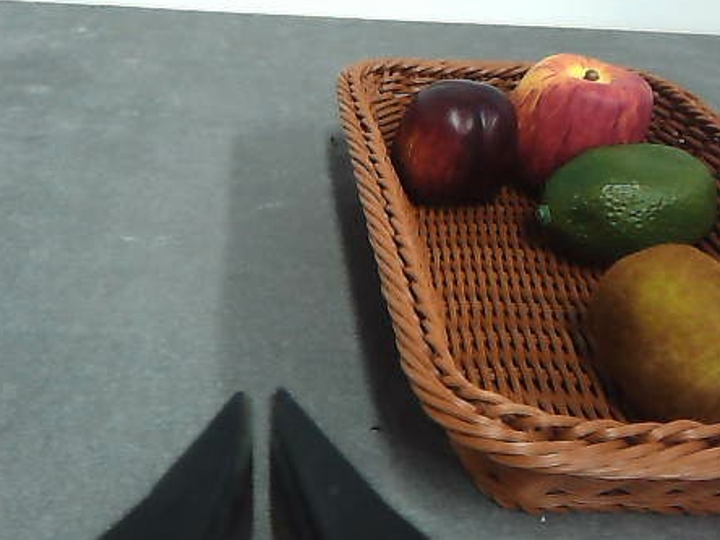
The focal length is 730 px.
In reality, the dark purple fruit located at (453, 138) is 6.2 centimetres wide.
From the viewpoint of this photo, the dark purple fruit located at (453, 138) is 36.3 centimetres away.
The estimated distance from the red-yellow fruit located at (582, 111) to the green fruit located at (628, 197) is 5.7 centimetres.
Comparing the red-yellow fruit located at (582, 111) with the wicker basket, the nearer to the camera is the wicker basket.
